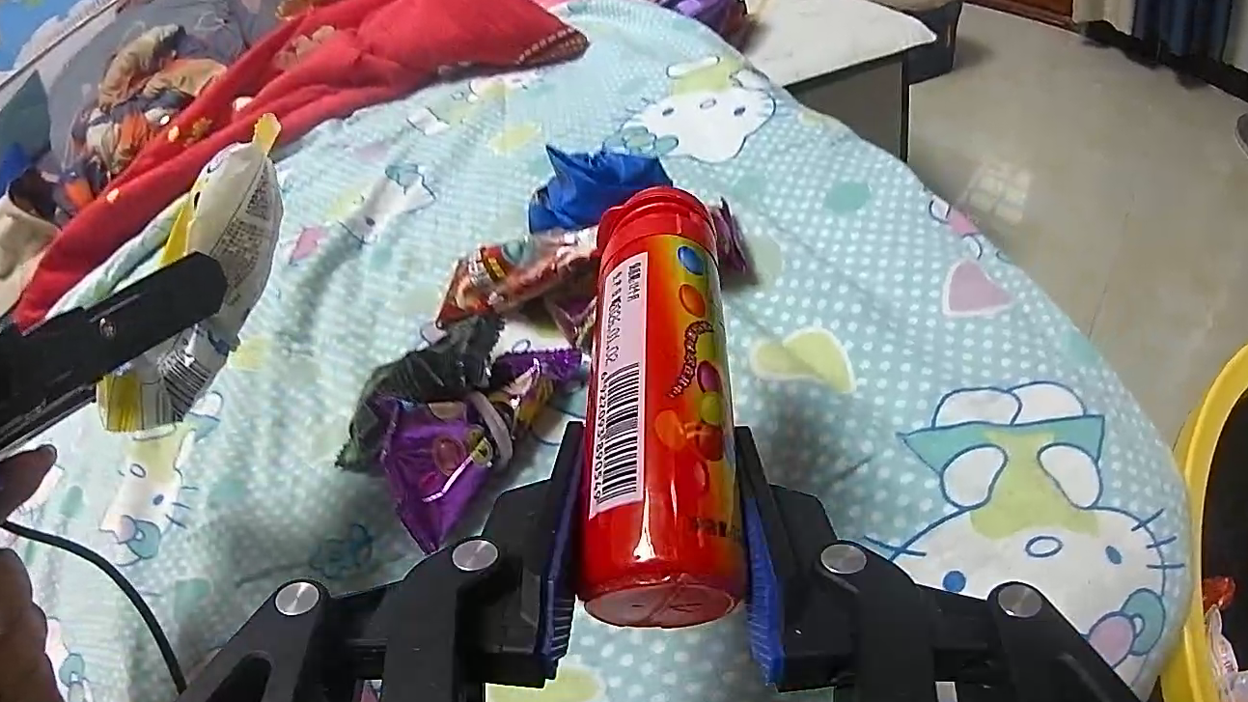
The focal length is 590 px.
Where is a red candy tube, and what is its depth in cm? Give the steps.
Position in the image: (661, 399)
Edges: (586, 407), (731, 407)
Size in the image = 731 - 586 = 145 px
Real size ≈ 2.6 cm
Depth = focal length · real size / size in the image = 590 · 2.6 / 145 = 10.6 cm
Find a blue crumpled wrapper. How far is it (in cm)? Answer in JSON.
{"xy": [595, 180], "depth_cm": 21.1}
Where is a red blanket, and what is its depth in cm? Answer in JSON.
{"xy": [394, 49], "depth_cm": 44.7}
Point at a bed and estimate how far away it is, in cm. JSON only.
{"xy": [904, 283], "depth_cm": 20.6}
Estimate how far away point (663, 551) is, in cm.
7.8
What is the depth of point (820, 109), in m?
0.708
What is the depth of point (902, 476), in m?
0.151
